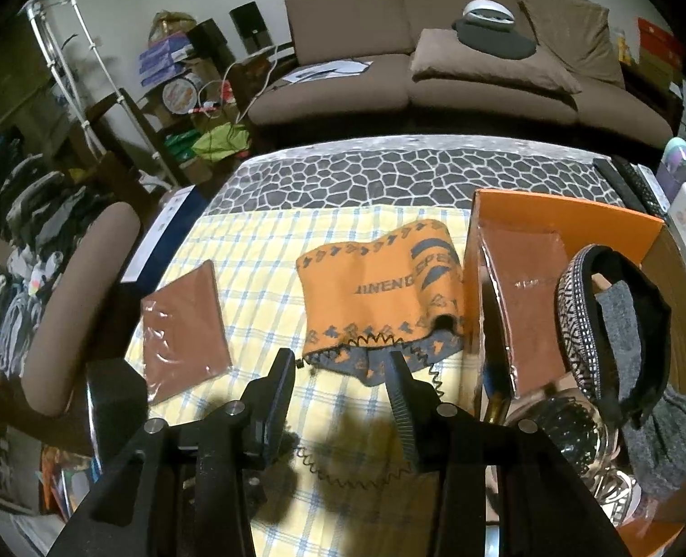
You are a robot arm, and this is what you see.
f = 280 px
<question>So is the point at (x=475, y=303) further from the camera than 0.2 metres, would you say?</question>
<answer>No</answer>
